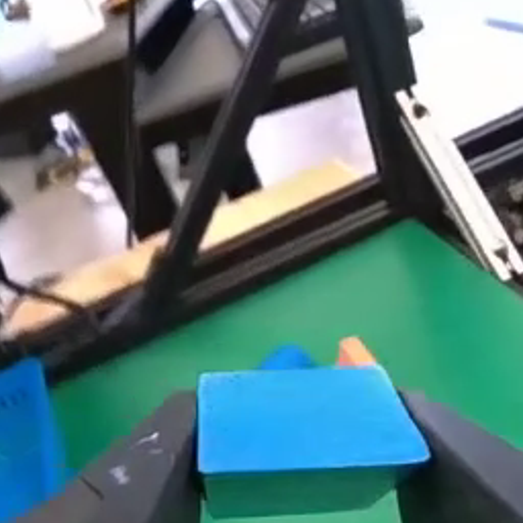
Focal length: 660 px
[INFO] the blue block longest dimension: 3.1 cm
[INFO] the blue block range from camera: 8.9 cm
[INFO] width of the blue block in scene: 2.1 cm
